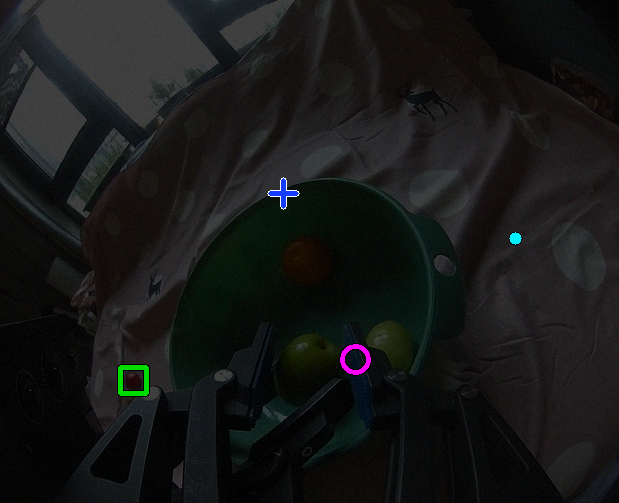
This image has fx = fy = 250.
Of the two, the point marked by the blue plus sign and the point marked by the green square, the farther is the point marked by the green square.
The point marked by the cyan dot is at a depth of 16.0 centimeters.
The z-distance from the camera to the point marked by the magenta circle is 8.9 centimeters.
